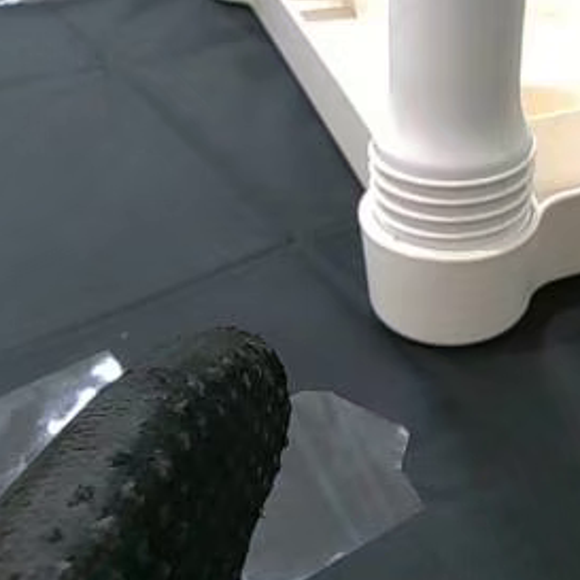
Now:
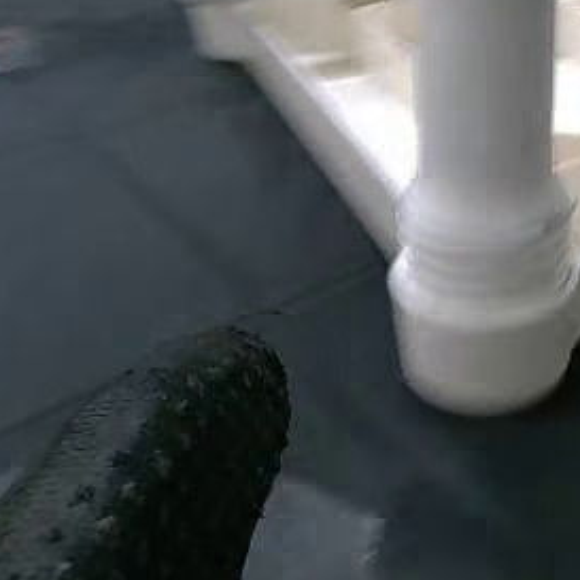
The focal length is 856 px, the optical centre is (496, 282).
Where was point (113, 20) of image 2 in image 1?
out of view
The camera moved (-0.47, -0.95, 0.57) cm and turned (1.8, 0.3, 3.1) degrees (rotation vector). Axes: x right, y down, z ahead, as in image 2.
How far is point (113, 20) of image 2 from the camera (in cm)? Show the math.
Same point in image 1: out of view, so can't triangulate
Depth by eye ≈ 49.4 cm
